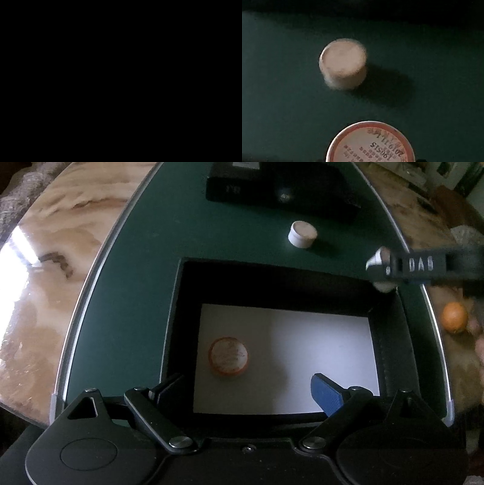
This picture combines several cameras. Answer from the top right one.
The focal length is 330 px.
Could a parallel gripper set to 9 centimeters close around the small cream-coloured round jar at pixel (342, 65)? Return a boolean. True
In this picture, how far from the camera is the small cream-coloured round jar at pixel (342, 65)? Roughly 27.6 centimeters from the viewpoint.
